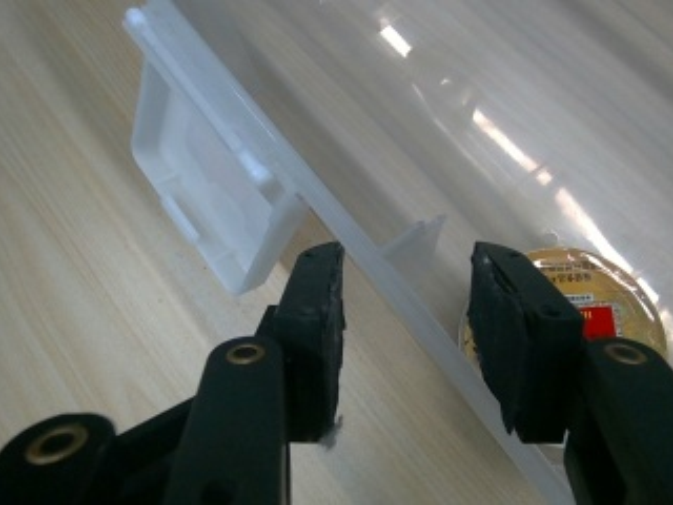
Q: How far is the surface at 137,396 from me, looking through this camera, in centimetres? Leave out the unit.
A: 19.6
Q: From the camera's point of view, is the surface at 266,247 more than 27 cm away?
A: no
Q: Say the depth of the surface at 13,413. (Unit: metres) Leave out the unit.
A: 0.201
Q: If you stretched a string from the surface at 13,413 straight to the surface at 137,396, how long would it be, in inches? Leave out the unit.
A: 2.1
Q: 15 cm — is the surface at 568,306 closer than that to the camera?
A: yes
